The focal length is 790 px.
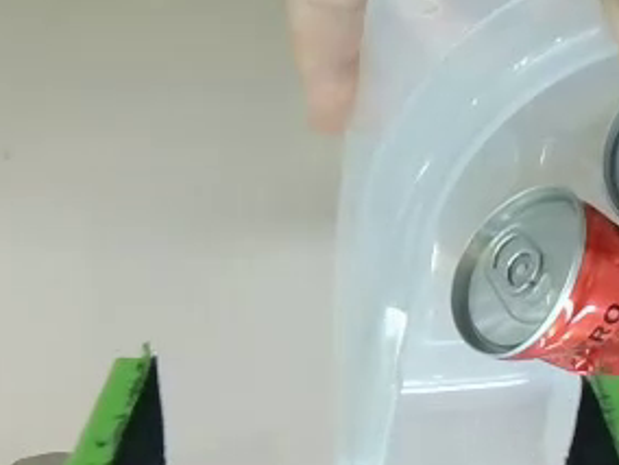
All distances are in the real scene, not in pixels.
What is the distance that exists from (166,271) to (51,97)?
0.116 metres

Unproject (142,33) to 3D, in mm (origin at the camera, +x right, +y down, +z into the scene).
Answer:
(-77, -90, 349)

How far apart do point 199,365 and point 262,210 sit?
0.111 m

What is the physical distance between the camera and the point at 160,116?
1.225 ft

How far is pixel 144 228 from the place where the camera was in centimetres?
40.6

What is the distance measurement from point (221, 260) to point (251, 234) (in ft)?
0.075

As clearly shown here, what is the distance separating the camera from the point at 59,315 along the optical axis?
0.427 m

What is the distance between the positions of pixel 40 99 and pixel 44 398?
19.5 centimetres

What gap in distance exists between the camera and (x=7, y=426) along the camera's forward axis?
469 mm

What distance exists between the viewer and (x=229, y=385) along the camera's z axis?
0.474 m

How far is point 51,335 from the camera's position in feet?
1.422

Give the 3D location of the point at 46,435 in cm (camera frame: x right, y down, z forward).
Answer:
(-16.8, 13.0, 47.7)

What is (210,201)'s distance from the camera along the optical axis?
40.4 centimetres

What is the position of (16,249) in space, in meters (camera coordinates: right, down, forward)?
(-0.156, 0.010, 0.401)

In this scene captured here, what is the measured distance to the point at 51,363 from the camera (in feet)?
1.458

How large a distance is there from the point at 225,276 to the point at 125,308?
2.35 inches

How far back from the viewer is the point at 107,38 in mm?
347
